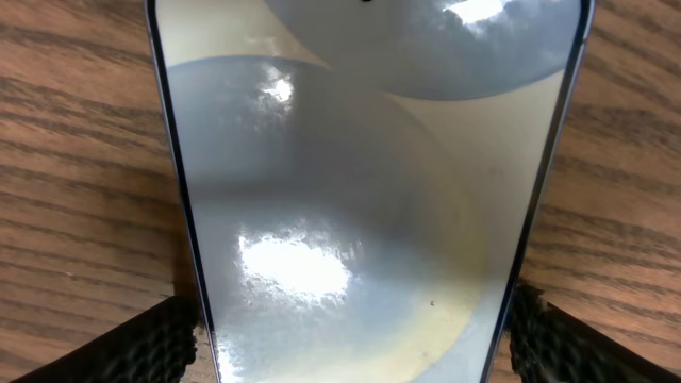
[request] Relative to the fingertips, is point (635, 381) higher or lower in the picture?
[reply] Lower.
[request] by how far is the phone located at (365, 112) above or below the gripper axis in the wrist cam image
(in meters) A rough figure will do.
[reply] Up by 0.06 meters.
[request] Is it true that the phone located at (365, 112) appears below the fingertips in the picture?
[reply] No.
